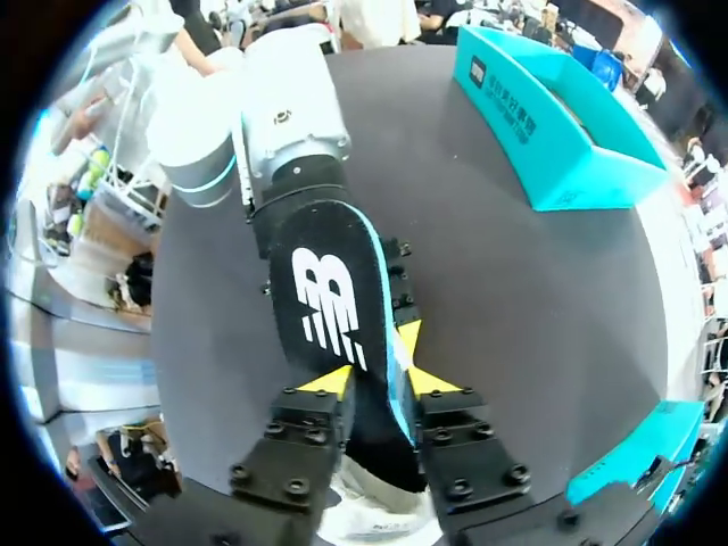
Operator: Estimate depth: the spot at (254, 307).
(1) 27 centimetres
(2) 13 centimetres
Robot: (1) 27 centimetres
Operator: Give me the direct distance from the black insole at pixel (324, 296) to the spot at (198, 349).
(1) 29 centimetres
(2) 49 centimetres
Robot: (1) 29 centimetres
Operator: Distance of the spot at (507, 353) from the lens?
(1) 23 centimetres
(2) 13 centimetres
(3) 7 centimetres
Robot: (1) 23 centimetres
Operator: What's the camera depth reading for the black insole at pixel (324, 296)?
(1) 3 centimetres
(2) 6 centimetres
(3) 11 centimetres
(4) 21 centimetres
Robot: (3) 11 centimetres
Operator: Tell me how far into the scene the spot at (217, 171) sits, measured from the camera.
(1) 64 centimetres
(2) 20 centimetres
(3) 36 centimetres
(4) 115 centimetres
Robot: (2) 20 centimetres
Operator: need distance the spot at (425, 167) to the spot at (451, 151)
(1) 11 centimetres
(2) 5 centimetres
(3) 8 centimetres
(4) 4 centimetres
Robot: (2) 5 centimetres
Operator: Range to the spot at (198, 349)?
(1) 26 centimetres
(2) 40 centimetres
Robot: (1) 26 centimetres
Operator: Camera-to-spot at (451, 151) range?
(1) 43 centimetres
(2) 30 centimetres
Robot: (2) 30 centimetres
